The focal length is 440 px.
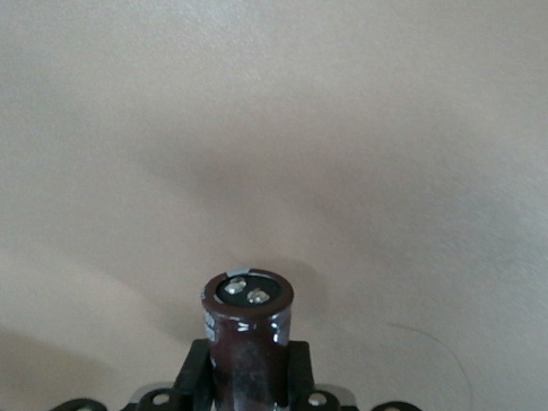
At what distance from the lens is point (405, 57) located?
0.164m

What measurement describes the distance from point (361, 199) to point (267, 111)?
2.03 inches

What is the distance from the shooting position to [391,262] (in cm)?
18.4

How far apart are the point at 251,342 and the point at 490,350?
120 millimetres

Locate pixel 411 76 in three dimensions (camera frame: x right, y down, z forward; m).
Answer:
(0.052, -0.049, 0.166)

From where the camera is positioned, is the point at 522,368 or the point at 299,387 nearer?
the point at 299,387

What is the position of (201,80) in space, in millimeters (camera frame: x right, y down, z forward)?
(-28, -48, 170)

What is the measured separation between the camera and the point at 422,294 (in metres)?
0.186

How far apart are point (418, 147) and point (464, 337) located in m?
0.087

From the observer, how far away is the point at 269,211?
181 mm

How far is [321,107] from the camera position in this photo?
0.170 metres

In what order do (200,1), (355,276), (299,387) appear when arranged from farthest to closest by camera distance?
1. (355,276)
2. (200,1)
3. (299,387)

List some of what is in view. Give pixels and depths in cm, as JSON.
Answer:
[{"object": "dark cylindrical capacitor", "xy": [249, 363], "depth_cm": 13.6}]

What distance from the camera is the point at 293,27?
6.45 inches

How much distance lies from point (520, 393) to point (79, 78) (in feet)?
0.766

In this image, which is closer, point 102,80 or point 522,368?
point 102,80

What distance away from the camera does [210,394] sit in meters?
0.152

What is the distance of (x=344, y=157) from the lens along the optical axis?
0.174 m
